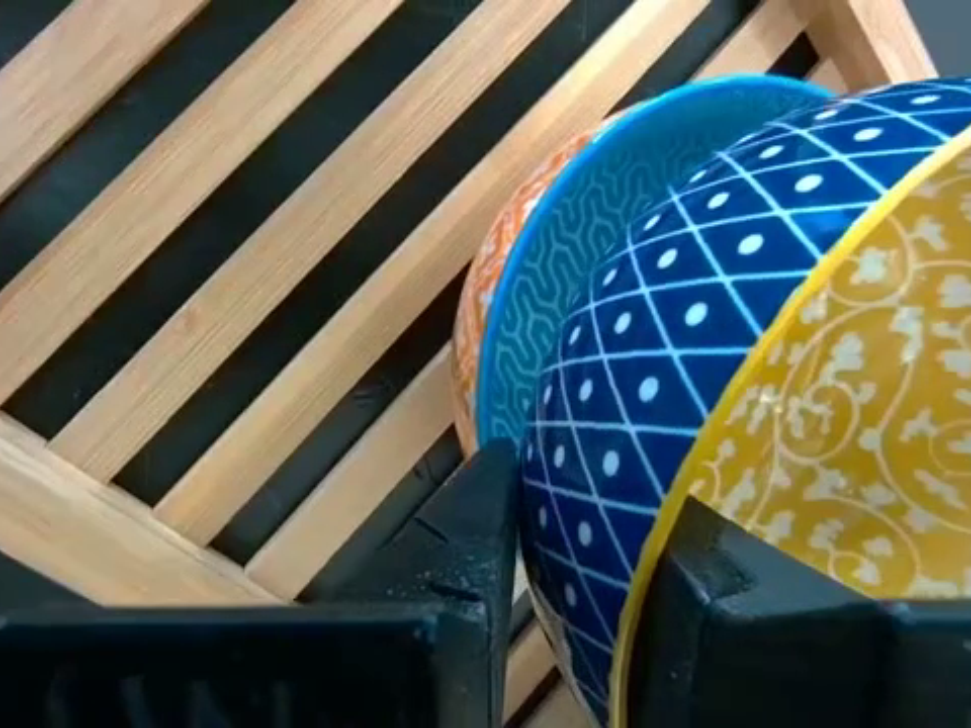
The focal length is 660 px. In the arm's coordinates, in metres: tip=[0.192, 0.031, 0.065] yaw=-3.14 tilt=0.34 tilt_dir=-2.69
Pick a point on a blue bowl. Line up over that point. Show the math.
Blue bowl: pixel (666, 385)
Going straight down, the gripper lands at: (463, 375)
Error right in the picture: about -0.003 m
Error up in the picture: about 0.023 m
Picture right, in the arm's axes = (cos(yaw), sin(yaw)) = (cos(-3.14), sin(-3.14)) = (-1.000, -0.002)
Picture up, in the arm's axes = (-sin(yaw), cos(yaw)) = (0.002, -1.000)
Move = error right * picture right + error up * picture up = -0.003 * (-1.000, -0.002) + 0.023 * (0.002, -1.000) = (0.003, -0.023) m
New position = tip + move = (0.192, 0.031) + (0.003, -0.023) = (0.195, 0.008) m
Distance to move = sqrt(0.003^2 + (-0.023)^2) = 0.023 m
Lined up already (within 0.02 m)? 0.023 >= 0.02, so no
